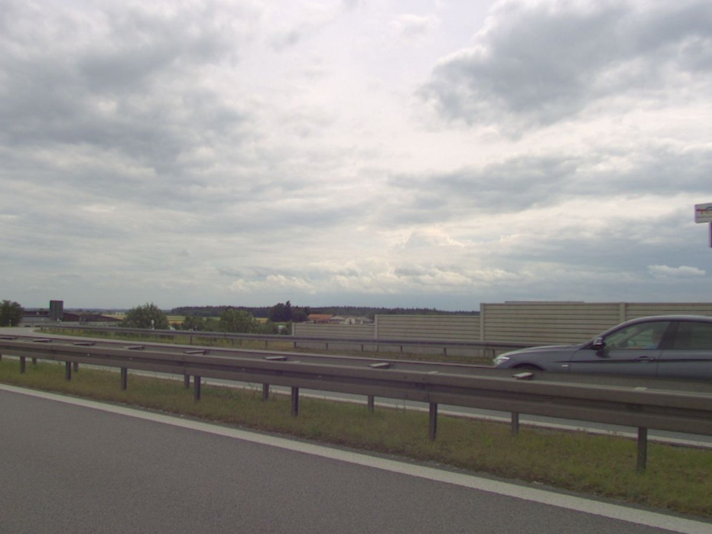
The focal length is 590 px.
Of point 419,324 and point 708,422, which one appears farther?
point 419,324

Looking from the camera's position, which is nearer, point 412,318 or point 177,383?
point 177,383

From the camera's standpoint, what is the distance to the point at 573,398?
531cm

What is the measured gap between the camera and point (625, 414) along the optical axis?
505 centimetres

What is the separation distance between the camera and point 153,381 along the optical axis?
11339mm

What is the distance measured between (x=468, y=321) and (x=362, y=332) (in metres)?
5.25

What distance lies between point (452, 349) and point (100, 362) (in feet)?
52.3

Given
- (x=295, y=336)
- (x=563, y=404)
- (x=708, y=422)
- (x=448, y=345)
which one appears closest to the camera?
(x=708, y=422)

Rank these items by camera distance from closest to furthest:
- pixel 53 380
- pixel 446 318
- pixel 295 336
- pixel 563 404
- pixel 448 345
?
pixel 563 404
pixel 53 380
pixel 448 345
pixel 446 318
pixel 295 336

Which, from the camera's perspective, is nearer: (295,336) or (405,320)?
(405,320)

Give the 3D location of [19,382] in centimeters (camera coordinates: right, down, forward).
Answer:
(-671, 224, 1103)

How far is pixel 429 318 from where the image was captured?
2543 cm

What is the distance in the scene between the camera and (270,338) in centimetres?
2908

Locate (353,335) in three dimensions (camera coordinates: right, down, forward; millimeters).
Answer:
(-174, 3157, 27620)

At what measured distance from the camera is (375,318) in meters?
26.9

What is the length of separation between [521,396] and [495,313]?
18623mm

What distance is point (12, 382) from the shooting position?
10980 millimetres

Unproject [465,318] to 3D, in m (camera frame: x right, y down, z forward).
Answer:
(4.41, 2.09, 24.59)

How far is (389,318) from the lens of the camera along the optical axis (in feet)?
87.5

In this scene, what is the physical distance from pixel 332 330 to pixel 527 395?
22955 millimetres

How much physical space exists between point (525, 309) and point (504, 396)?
18170 millimetres

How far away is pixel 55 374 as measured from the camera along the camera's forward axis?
41.0 feet

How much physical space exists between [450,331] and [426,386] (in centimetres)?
1895
